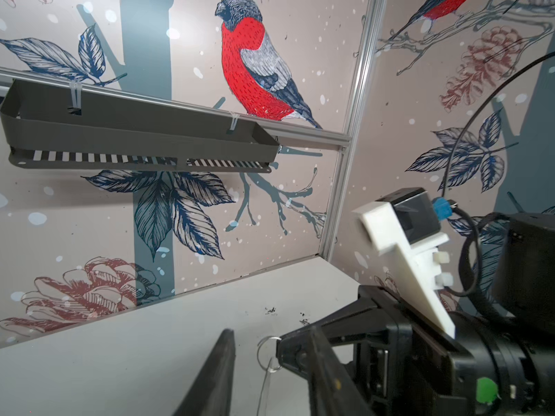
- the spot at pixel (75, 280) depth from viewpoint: 0.469 metres
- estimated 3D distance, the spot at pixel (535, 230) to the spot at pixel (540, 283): 0.030 metres
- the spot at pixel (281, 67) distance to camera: 0.622 metres
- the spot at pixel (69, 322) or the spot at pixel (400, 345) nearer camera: The spot at pixel (400, 345)
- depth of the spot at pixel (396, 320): 0.157 metres
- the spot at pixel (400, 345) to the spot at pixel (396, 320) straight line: 0.014 metres
